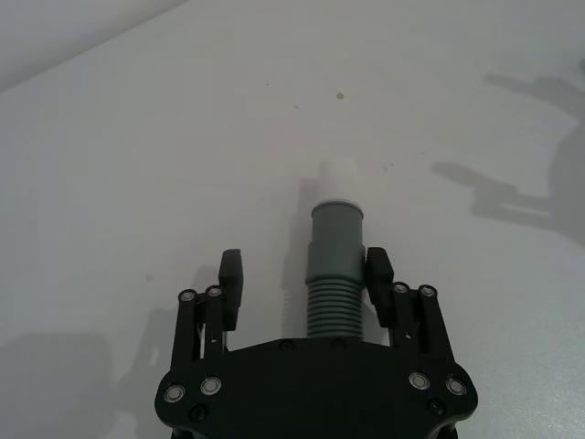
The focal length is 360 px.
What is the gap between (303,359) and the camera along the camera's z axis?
0.11 meters

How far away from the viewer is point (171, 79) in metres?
0.25

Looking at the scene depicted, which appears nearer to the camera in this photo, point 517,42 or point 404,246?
point 404,246

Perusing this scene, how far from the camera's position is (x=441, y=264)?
185mm

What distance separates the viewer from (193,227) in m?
0.19

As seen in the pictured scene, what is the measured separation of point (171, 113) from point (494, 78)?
22.8cm

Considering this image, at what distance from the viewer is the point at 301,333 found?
164mm

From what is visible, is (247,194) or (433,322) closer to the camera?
(433,322)

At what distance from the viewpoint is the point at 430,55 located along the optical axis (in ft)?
0.87

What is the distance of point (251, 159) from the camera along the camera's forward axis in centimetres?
20.6

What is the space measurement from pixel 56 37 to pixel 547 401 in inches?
15.18

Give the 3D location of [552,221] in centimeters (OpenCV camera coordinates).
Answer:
(14.9, 0.1, 20.4)

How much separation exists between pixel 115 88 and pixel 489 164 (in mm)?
252

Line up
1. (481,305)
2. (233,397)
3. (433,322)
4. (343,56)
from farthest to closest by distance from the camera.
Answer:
(343,56), (481,305), (433,322), (233,397)

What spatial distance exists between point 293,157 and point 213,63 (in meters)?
0.10

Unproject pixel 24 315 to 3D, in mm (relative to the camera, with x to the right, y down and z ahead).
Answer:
(-126, 45, 167)

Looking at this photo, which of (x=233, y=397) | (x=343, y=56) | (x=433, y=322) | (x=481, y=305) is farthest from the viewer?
(x=343, y=56)

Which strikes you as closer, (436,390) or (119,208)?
(436,390)

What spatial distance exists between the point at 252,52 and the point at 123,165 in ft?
0.39

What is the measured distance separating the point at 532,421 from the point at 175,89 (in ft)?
0.88

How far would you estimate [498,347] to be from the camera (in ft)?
0.56

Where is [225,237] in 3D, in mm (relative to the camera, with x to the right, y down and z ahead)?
(-34, 8, 185)

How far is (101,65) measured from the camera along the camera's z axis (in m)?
0.26
